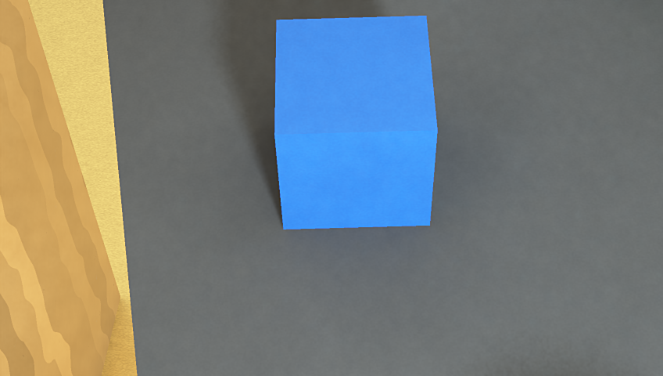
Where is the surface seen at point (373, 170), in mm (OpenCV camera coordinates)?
(12, -5, 321)

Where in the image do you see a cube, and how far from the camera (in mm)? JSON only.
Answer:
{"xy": [354, 122], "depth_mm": 310}

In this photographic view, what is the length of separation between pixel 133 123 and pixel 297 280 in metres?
0.081

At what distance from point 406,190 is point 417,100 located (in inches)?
1.13

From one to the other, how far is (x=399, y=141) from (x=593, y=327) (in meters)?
0.076

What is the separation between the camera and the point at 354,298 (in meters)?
0.328

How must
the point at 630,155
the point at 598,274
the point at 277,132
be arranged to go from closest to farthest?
the point at 277,132, the point at 598,274, the point at 630,155

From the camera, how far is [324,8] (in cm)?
40.0

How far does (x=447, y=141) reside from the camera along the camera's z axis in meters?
0.362

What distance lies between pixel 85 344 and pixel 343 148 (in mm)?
1026

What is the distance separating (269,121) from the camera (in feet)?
1.210

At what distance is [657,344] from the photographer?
12.46 inches

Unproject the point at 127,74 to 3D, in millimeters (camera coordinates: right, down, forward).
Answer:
(-68, -38, 383)

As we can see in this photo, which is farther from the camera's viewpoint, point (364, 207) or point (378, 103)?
point (364, 207)

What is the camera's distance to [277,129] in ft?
1.014

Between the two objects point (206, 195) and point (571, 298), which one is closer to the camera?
point (571, 298)

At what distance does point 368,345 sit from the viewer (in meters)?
0.318

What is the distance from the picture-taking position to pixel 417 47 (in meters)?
0.327
